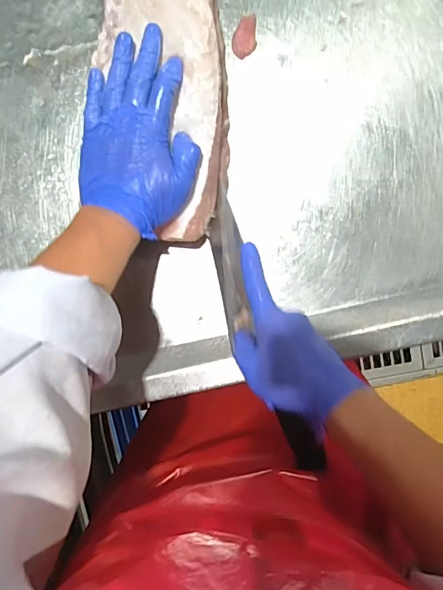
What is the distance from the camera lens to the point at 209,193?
41.4 centimetres

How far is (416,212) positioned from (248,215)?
172mm

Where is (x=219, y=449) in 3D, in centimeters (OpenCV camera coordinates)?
(-0.2, 16.1, 45.4)

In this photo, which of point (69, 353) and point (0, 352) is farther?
point (69, 353)

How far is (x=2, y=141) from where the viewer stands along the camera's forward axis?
18.32 inches

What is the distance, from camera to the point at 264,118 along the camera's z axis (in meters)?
0.454

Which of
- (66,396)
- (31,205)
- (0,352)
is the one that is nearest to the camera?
(0,352)

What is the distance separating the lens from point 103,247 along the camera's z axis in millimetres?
347

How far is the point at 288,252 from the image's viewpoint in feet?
1.507

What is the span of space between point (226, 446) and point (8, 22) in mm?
498

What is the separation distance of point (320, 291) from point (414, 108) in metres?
0.206

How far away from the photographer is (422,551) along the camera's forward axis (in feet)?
0.947

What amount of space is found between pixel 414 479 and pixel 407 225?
255 millimetres

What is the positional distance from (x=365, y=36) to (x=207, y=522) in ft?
1.527

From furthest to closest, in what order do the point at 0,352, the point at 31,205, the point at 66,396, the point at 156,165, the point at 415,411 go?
1. the point at 415,411
2. the point at 31,205
3. the point at 156,165
4. the point at 66,396
5. the point at 0,352

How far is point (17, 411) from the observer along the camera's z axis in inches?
10.03

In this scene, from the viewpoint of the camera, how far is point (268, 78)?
0.447m

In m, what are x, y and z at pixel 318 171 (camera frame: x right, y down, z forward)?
(0.101, -0.128, 0.450)

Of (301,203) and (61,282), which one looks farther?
(301,203)

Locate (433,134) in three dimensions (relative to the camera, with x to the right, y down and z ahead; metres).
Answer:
(0.213, -0.162, 0.438)

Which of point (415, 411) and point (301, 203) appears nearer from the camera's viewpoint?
point (301, 203)

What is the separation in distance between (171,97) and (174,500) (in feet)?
1.094

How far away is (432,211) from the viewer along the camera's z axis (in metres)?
0.443
